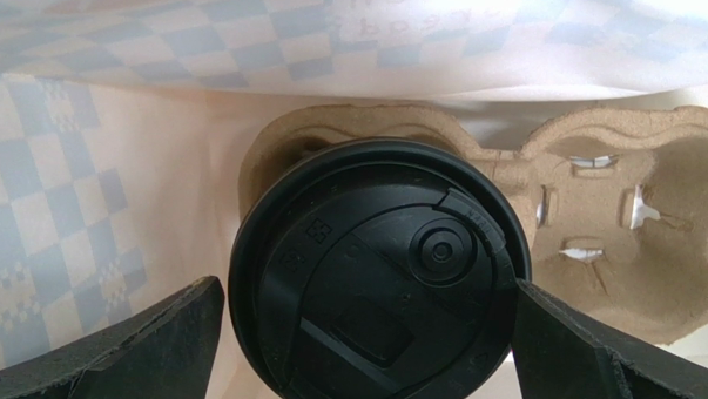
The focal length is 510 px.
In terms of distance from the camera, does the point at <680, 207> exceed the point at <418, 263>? yes
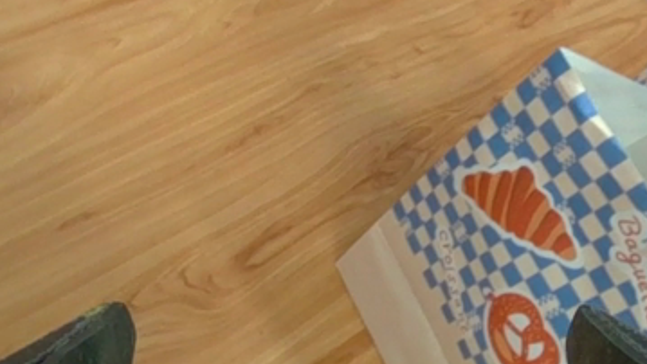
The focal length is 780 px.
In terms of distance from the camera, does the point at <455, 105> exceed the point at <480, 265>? yes
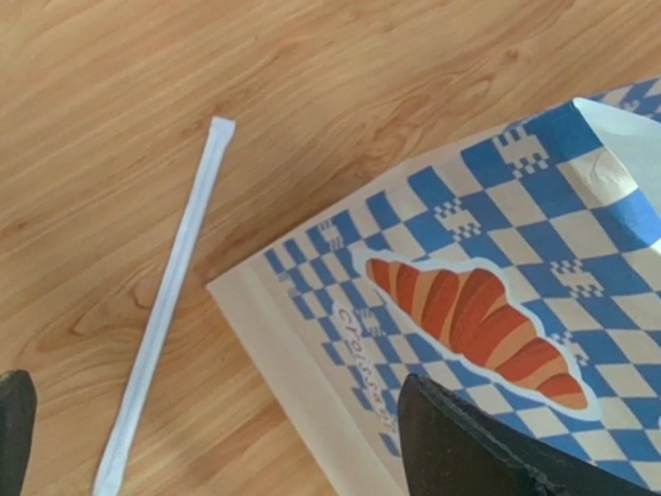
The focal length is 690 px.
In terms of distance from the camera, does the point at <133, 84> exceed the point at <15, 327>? yes
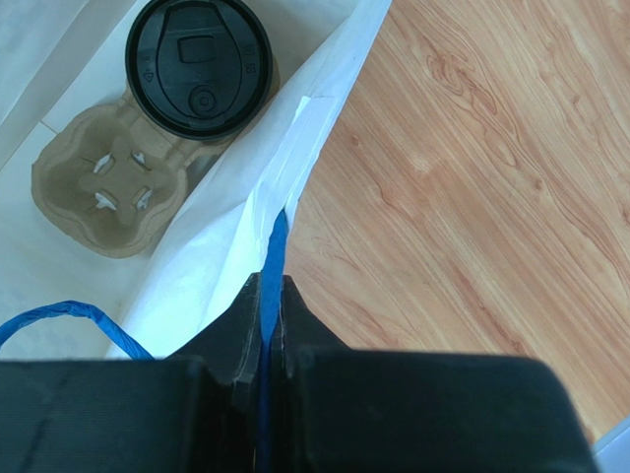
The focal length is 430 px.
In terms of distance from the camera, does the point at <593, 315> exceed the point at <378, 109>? yes
